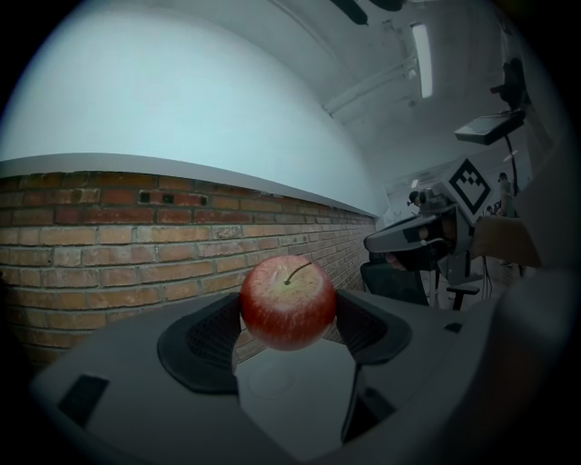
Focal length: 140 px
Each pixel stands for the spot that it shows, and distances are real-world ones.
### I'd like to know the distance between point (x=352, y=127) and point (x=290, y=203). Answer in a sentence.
The actual distance between point (x=352, y=127) and point (x=290, y=203) is close to 270.7 centimeters.

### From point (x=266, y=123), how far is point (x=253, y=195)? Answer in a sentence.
The distance of point (x=266, y=123) from point (x=253, y=195) is about 33.7 centimeters.

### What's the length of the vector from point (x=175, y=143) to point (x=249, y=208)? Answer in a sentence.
The estimated distance from point (x=249, y=208) to point (x=175, y=143) is 35.1 centimeters.

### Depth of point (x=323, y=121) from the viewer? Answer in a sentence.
The camera sees point (x=323, y=121) at a depth of 119.4 centimeters.

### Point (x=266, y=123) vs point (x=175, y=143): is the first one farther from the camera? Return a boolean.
True

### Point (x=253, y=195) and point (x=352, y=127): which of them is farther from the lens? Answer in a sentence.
Of point (x=253, y=195) and point (x=352, y=127), the one sitting further away is point (x=352, y=127).

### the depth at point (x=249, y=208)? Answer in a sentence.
The camera sees point (x=249, y=208) at a depth of 55.4 centimeters.

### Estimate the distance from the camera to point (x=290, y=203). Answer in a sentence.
The depth of point (x=290, y=203) is 75.4 centimeters.

